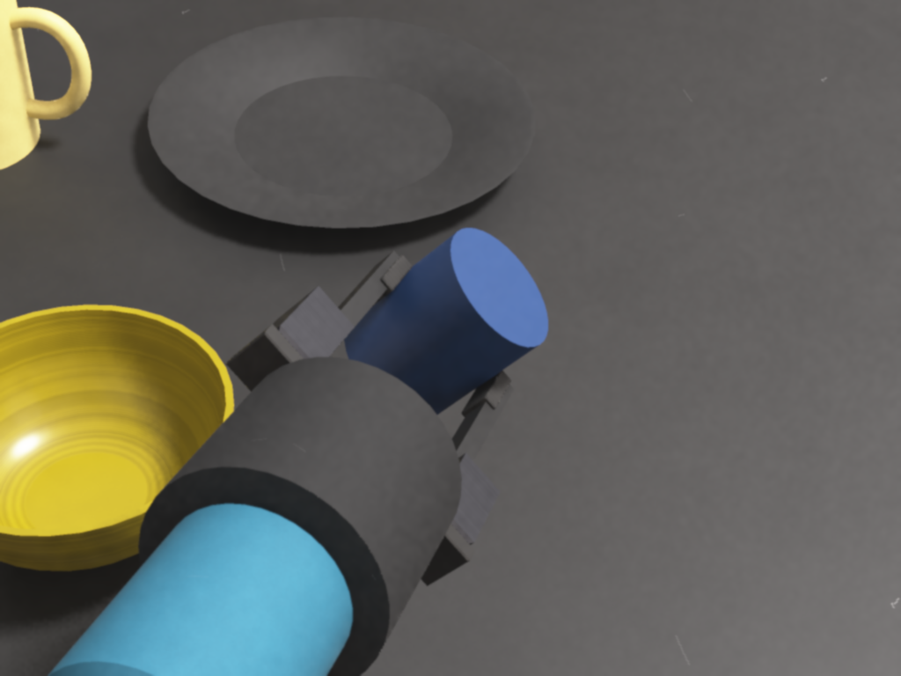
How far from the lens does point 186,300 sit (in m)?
0.66

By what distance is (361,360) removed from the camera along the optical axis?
1.543 ft

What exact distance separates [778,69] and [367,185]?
11.26 inches

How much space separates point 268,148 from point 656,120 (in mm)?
226

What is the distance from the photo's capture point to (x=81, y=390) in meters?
0.58

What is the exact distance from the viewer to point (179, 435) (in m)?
0.57

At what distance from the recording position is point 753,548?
554mm

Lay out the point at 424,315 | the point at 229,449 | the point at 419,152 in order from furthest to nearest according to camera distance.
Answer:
the point at 419,152
the point at 424,315
the point at 229,449

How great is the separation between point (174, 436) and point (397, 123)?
272 mm

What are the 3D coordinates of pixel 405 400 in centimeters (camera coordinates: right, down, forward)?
(-1.3, 1.7, 37.5)

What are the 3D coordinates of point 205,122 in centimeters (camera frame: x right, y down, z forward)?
(-13.6, -11.9, 75.3)

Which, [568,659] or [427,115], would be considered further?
[427,115]

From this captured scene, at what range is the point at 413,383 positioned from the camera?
46.5 cm

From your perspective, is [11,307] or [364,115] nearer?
[11,307]

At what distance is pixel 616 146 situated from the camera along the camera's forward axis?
77.1 cm

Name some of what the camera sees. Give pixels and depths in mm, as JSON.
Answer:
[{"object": "bowl", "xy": [97, 428], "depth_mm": 580}]

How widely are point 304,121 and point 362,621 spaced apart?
47.3 cm

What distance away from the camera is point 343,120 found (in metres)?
0.77
